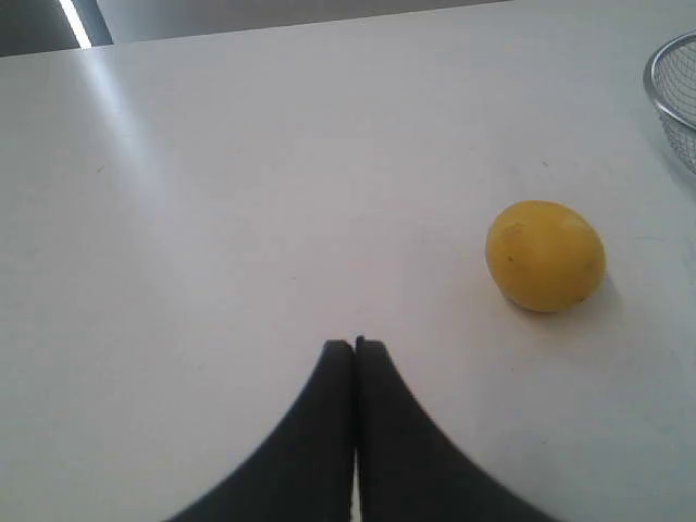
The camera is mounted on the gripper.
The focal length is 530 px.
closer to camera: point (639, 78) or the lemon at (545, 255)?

lemon at (545, 255)

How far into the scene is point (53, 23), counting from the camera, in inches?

34.8

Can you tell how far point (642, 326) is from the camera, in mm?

277

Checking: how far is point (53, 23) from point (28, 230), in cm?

63.5

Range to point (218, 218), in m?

0.394

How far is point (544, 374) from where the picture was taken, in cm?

26.2

